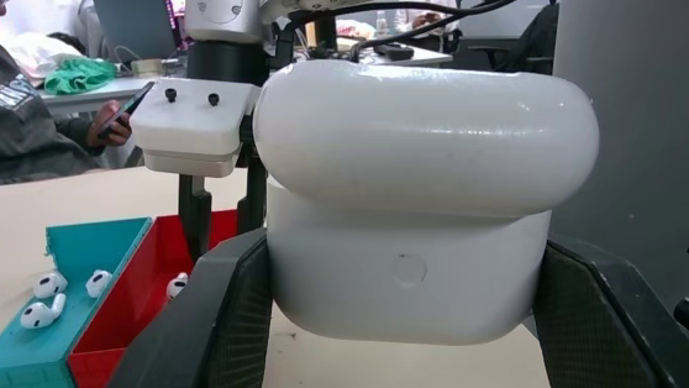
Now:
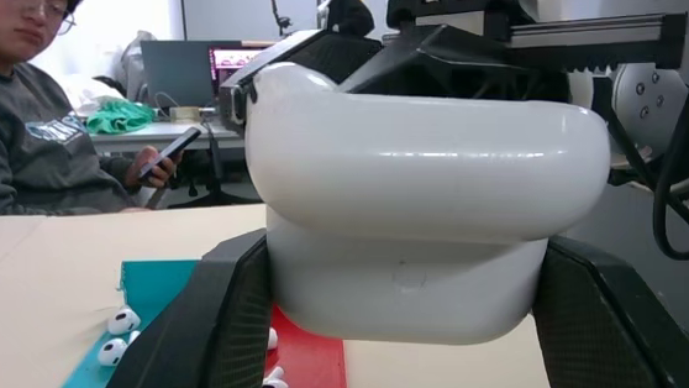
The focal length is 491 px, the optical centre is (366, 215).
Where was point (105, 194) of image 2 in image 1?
[65, 158]
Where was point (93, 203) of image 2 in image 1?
[52, 168]
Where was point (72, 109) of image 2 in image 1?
[20, 72]
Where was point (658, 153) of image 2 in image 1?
hidden
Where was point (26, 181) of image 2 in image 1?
out of view
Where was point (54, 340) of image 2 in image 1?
out of view
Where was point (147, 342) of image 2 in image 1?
on the gripper
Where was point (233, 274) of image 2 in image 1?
on the gripper
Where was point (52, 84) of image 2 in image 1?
out of view
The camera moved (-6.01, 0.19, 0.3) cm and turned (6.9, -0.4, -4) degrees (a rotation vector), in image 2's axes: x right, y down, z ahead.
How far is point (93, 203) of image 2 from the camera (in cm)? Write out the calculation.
Match in image 1: (52, 168)
Lens distortion: small
With the camera's turn undone = (52, 168) rotated by (-6.9, 0.4, 4) degrees = (61, 206)
Shift in x = 61 - 93 = -32 px
Pixels from centre = 61 - 366 = -305 px
Depth = (focal length * move right - pixels from centre * move ahead) / shift = (491 * (-6.01) - (-305) * 0.3) / (-32) = (-2950.91 - (-91.5)) / (-32) = -2859.41 / (-32) = 89.4 cm
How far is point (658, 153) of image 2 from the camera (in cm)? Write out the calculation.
Match in image 1: hidden, so can't triangulate
Estimated depth ≈ 25.0 cm
